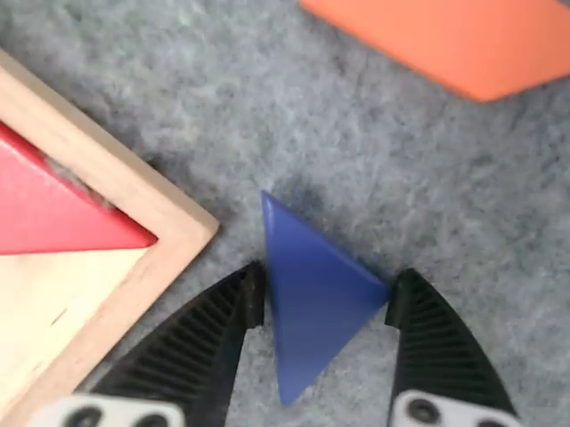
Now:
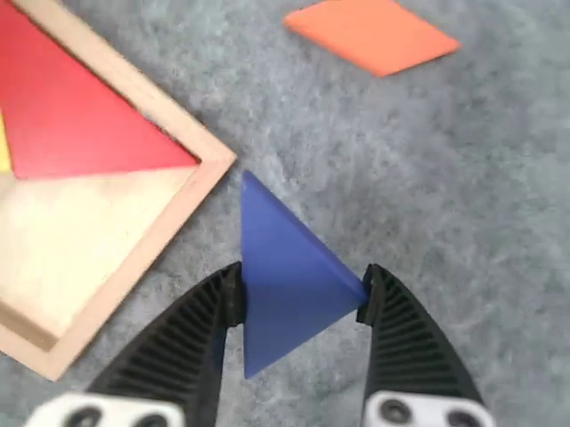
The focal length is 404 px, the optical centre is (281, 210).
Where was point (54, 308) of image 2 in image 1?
out of view
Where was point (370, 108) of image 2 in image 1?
[442, 149]
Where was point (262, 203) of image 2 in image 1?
moved
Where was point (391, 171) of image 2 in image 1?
[462, 246]
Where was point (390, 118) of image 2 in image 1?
[473, 167]
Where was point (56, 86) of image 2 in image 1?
out of view
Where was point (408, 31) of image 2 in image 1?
[530, 21]
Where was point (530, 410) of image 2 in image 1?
out of view
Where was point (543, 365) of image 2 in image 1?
out of view
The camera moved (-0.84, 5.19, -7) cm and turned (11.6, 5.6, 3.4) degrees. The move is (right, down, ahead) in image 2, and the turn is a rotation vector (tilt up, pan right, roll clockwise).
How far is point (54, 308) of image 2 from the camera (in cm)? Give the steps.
Same point in image 1: out of view, so can't triangulate
Depth ≈ 17.6 cm
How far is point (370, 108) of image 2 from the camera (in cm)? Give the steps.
Same point in image 1: (442, 149)
Lens distortion: small
Without the rotation = (442, 149) rotated by (-11.6, -5.6, -3.4) degrees = (395, 224)
Parallax in y = 224 - 108 = 116 px
Pixels from centre = 224 - 210 = 14 px
Depth = (focal length × move down - pixels from centre × move ahead) / parallax = (404 × 5.19 - 14 × (-7)) / 116 = (2096.76 - (-98)) / 116 = 2194.76 / 116 = 18.9 cm
